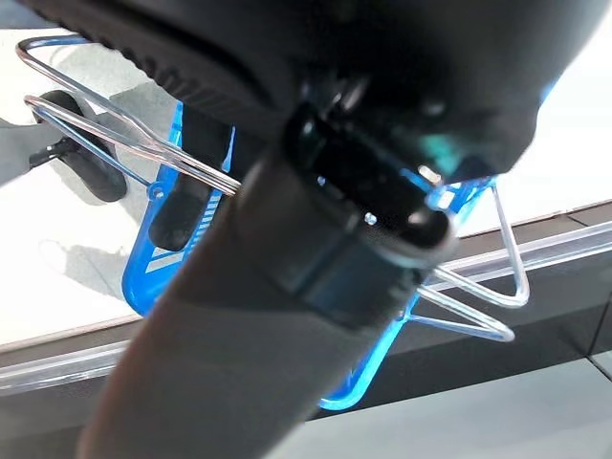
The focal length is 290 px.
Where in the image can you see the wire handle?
[123,144]

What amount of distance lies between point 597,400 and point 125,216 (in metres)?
0.900

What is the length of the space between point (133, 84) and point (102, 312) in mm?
430

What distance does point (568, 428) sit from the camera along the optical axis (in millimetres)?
495

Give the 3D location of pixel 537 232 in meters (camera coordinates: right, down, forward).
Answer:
(0.396, -0.022, 0.490)

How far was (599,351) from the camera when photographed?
1.803ft

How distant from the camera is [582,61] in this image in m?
0.412

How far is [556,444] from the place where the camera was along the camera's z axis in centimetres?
48.5

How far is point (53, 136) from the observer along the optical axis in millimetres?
386

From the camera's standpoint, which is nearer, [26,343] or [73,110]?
[73,110]

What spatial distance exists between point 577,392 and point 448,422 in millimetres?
245

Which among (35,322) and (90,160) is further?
(35,322)

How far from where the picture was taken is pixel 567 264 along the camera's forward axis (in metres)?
0.431

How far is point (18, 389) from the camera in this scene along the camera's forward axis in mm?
490

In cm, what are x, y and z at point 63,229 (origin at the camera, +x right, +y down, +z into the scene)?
(-41.5, -2.7, 48.9)

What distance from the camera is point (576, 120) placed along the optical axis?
449mm

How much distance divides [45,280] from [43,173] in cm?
21.3
